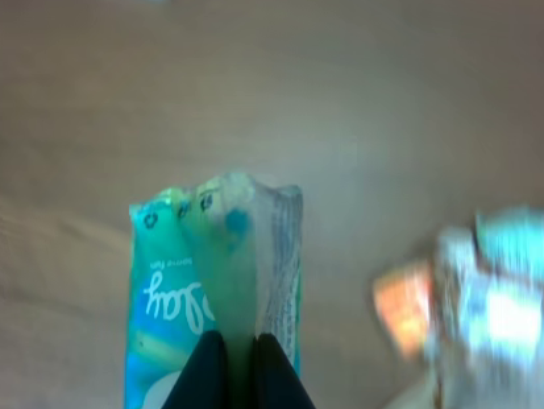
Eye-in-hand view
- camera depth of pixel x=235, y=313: 97 millimetres
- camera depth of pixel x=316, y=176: 382 millimetres
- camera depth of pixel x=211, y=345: 84 millimetres
